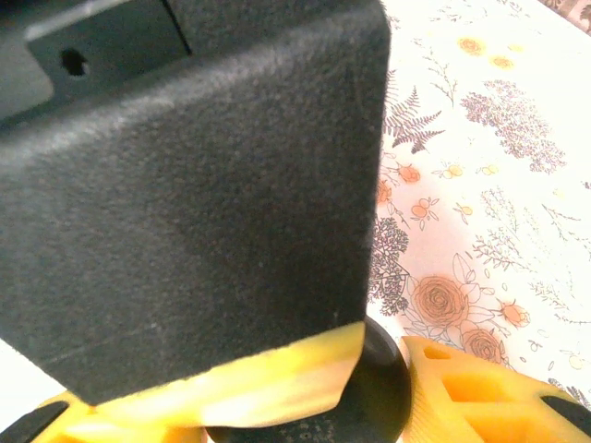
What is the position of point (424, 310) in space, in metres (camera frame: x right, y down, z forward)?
(0.092, 0.065, 0.263)

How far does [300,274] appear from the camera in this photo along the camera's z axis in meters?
0.044

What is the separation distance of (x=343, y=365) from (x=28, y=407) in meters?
0.255

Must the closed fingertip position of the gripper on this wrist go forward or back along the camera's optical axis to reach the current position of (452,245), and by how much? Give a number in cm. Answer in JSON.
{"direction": "forward", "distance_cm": 19.8}

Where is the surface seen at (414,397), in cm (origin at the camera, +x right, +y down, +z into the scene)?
(2.1, 3.2, 6.5)

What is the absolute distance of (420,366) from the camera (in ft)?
0.242

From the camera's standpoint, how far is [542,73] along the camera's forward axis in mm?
408

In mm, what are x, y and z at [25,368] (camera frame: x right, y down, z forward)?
(-177, 96, 231)

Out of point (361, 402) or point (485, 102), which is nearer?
point (361, 402)

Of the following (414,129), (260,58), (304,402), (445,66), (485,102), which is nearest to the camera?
(260,58)

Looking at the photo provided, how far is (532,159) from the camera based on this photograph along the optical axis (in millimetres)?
342

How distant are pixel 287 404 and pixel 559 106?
452 mm

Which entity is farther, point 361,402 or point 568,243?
point 568,243

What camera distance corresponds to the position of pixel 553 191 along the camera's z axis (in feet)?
1.061

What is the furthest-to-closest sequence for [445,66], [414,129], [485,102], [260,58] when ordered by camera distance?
[445,66] > [485,102] > [414,129] > [260,58]

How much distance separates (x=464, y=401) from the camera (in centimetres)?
6.8

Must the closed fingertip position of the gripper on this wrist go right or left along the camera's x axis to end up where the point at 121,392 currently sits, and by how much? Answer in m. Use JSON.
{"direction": "left", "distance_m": 0.025}

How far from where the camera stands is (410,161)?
1.092ft

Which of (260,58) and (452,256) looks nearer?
(260,58)

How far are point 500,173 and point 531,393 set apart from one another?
1.031 feet

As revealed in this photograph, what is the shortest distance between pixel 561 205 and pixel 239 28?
36.9cm

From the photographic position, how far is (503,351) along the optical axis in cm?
25.1

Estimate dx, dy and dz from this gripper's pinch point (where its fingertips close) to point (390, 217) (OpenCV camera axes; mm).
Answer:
(76, -39, 208)

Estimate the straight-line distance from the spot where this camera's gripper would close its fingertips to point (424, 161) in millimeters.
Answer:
282

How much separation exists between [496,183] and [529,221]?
4.3 cm

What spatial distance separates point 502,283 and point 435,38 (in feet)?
1.018

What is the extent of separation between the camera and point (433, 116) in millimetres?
364
